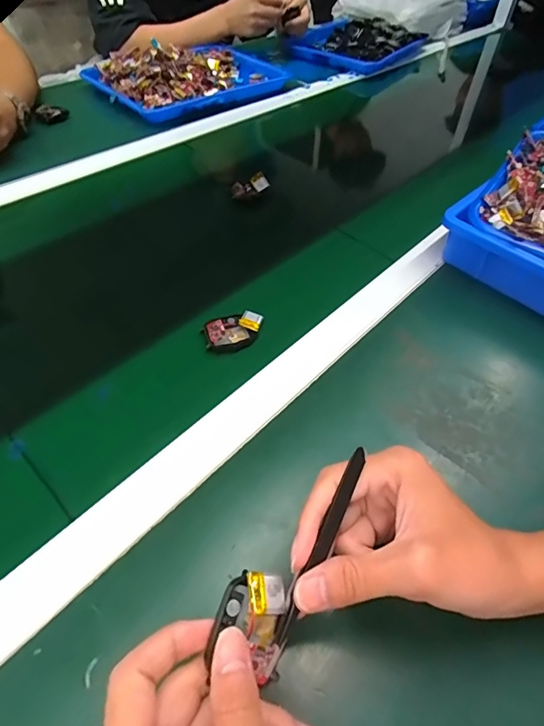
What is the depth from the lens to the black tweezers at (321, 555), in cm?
24.6
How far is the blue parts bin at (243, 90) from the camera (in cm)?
84.2
